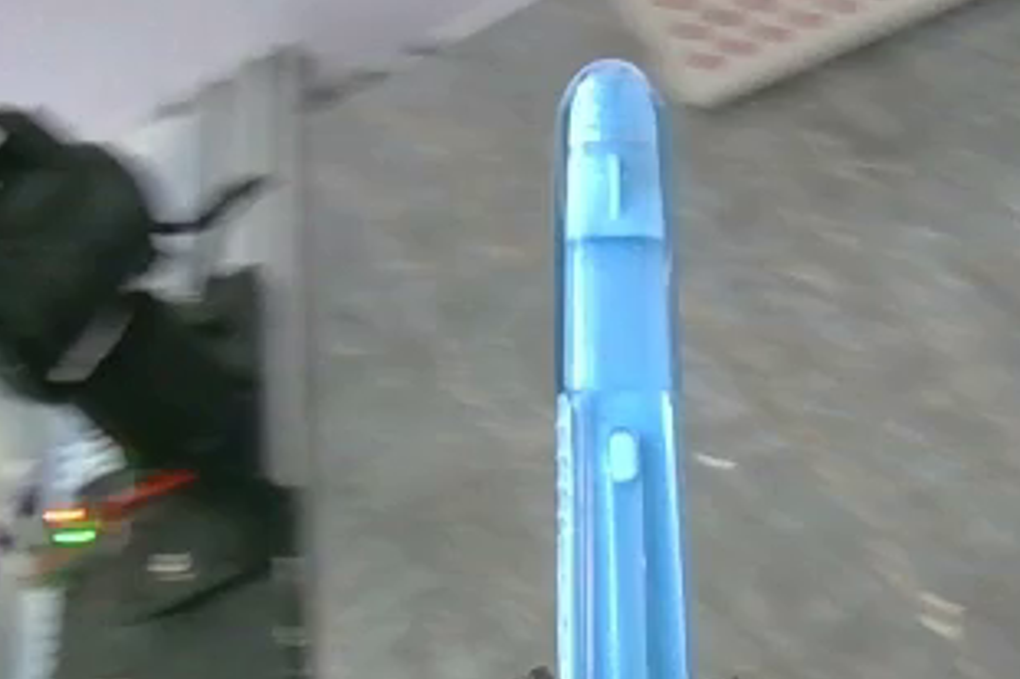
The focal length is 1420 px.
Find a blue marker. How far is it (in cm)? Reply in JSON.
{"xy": [618, 319], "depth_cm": 14.3}
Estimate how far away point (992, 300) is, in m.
0.479
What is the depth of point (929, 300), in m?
0.491
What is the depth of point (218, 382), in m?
0.582
